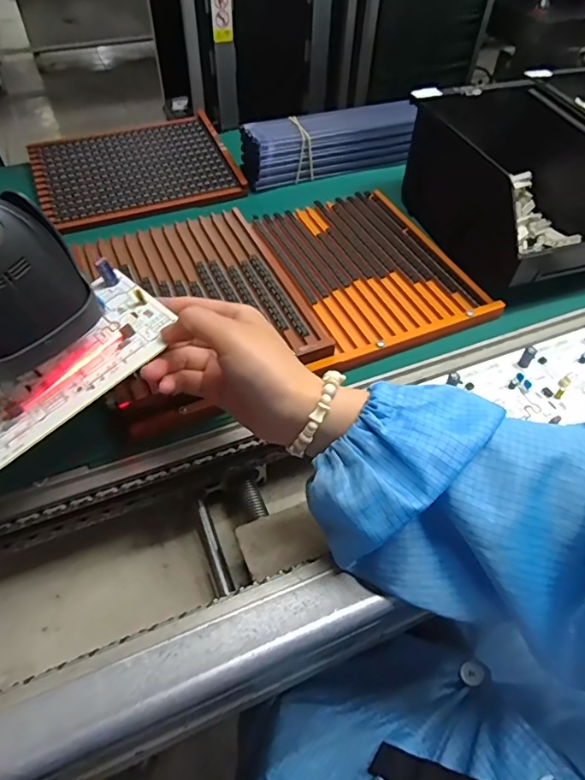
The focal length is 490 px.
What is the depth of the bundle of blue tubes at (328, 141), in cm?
61.2
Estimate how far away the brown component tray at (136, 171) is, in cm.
62.3
